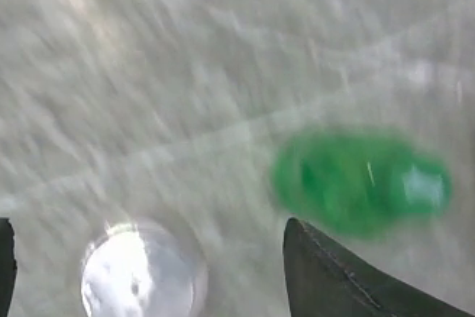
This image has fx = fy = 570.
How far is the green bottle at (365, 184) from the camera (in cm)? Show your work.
Real size: about 12.8 cm
Opposite edges: (272, 184), (451, 184)
Apparent size = 451 - 272 = 179 px
Distance = focal length * real size / apparent size = 570 * 12.8 / 179 = 40.8 cm
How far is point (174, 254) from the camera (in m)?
0.391
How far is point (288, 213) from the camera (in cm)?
39.6
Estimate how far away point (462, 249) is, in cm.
40.4
